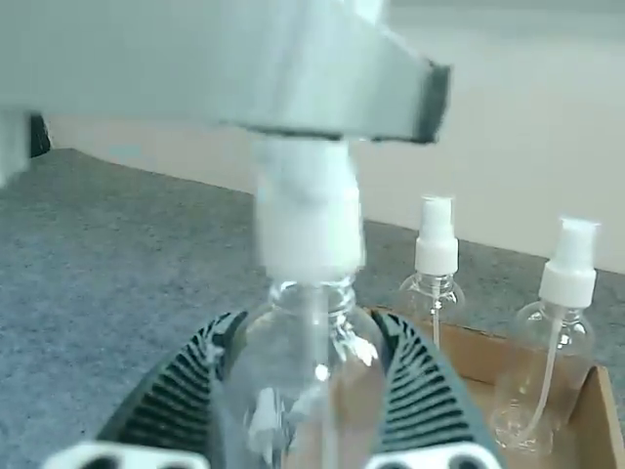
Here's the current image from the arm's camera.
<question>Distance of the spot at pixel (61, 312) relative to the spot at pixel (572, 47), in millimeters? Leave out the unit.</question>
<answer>479</answer>
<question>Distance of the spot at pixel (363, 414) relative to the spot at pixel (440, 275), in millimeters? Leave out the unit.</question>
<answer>147</answer>
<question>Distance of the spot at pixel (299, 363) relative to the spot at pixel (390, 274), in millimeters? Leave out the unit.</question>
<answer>335</answer>
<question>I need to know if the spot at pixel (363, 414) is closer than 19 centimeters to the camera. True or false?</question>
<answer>True.</answer>
